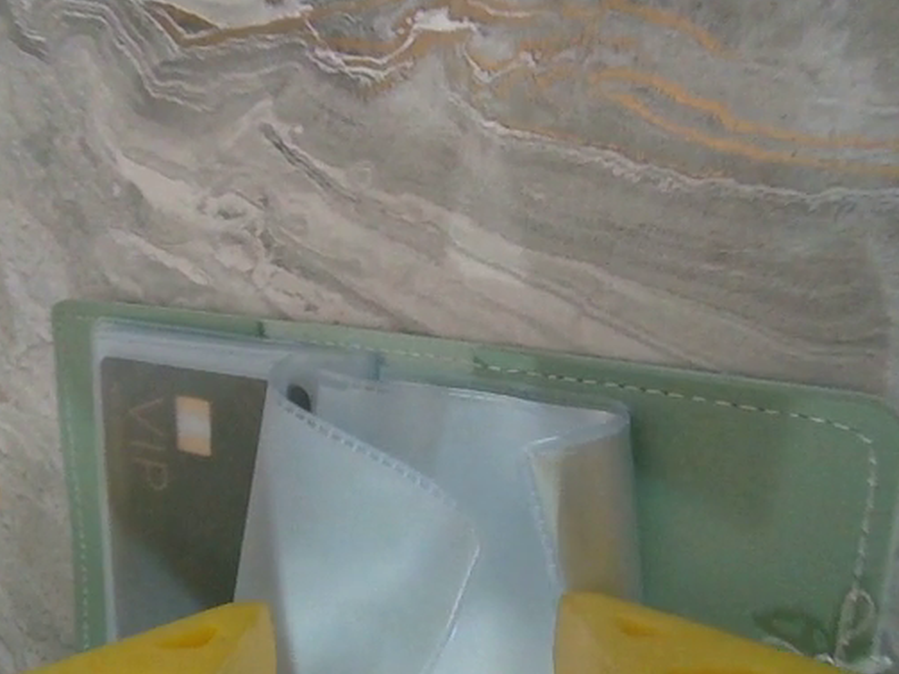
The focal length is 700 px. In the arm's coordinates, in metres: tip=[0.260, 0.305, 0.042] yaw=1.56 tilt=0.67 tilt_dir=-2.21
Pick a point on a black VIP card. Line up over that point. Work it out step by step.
Black VIP card: at (181, 428)
Spot straight below the gripper: (467, 594)
Error right in the picture ≈ -0.061 m
Error up in the picture ≈ 0.021 m
Picture right, in the arm's axes = (cos(yaw), sin(yaw)) = (cos(1.56), sin(1.56)) = (0.011, 1.000)
Picture up, in the arm's axes = (-sin(yaw), cos(yaw)) = (-1.000, 0.011)
Move = error right × picture right + error up × picture up = -0.061 × (0.011, 1.000) + 0.021 × (-1.000, 0.011) = (-0.022, -0.061) m
Goal = tip + move = (0.260, 0.305) + (-0.022, -0.061) = (0.238, 0.244) m
Length of the move = √((-0.022)² + (-0.061)²) = 0.065 m
Already lined up (within 0.02 m)? 0.065 ≥ 0.02, so no
